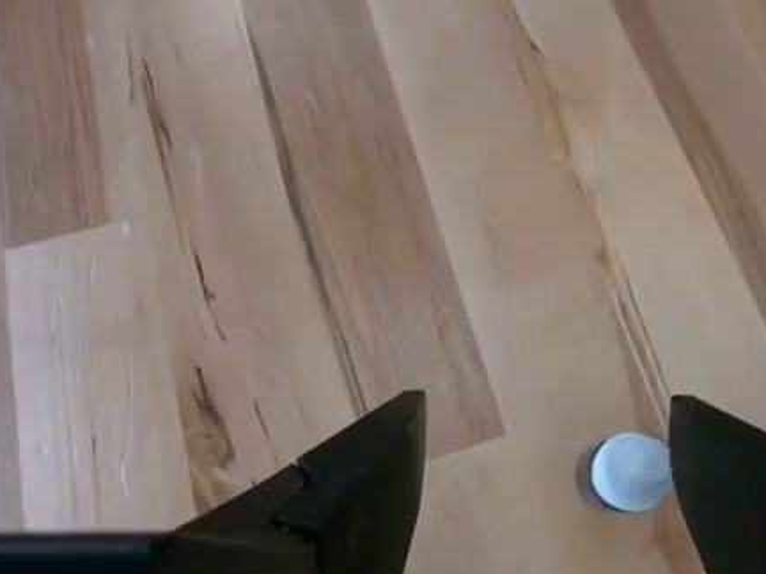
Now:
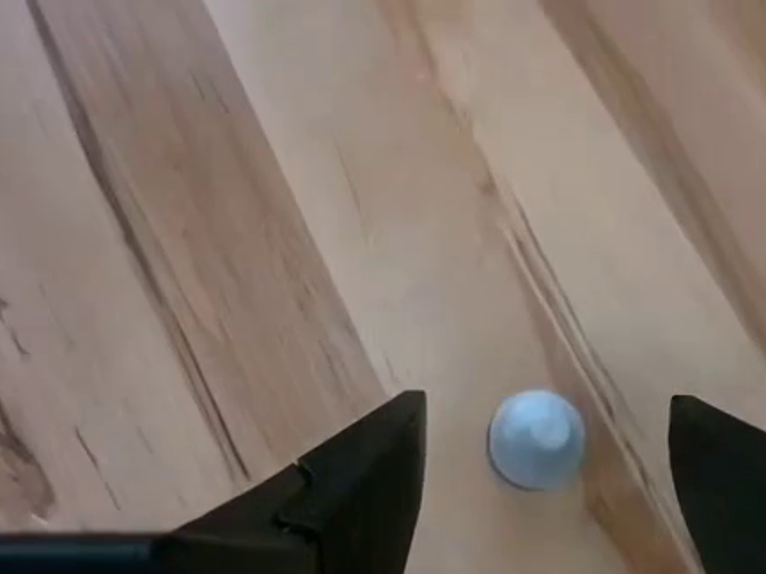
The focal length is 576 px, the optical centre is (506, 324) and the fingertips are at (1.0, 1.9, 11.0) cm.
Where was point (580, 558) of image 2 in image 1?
out of view
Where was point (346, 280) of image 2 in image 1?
[478, 318]
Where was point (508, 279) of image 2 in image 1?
[610, 335]
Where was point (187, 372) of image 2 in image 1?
[344, 372]
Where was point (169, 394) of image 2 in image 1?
[328, 387]
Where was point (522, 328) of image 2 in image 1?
[618, 380]
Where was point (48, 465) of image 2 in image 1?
[232, 428]
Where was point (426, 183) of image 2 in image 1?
[551, 246]
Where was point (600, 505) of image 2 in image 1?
[665, 537]
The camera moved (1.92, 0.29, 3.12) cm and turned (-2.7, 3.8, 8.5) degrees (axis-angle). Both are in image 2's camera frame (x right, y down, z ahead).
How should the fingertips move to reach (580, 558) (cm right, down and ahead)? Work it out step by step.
Match in image 1: out of view, so can't triangulate
Estimated depth ≈ 13.0 cm
Right of the camera = (x - centre x) · depth / focal length = (580 - 506) · 13.0 / 576 = 1.7 cm
Down from the camera = (y - centre y) · depth / focal length = (558 - 324) · 13.0 / 576 = 5.3 cm
Offset = (right, down, depth) - fingertips = (1.7, 5.3, 13.0) - (1.0, 1.9, 11.0) = (0.7, 3.4, 2.0) cm
Between the fingers? no
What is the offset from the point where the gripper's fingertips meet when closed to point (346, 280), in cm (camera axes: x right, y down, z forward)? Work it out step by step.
Match in image 1: (478, 318)
Lens distortion: small
Corrected for the turn = (478, 318) rotated by (2.7, -3.8, -8.5) degrees = (437, 298)
Disparity in x = 437 - 346 = 91 px
Pixels from centre = 437 - 506 = -69 px
Depth = (focal length · move right - pixels from centre · move ahead) / disparity = (576 · 1.92 - (-69) · 3.12) / 91 = (1105.92 - (-215.28)) / 91 = 1321.2 / 91 = 14.5 cm
Right of the camera = (x - centre x) · depth / focal length = (346 - 506) · 14.5 / 576 = -4.0 cm
Down from the camera = (y - centre y) · depth / focal length = (280 - 324) · 14.5 / 576 = -1.1 cm
Offset = (right, down, depth) - fingertips = (-4.0, -1.1, 14.5) - (1.0, 1.9, 11.0) = (-5.0, -3.0, 3.5) cm
Between the fingers? no
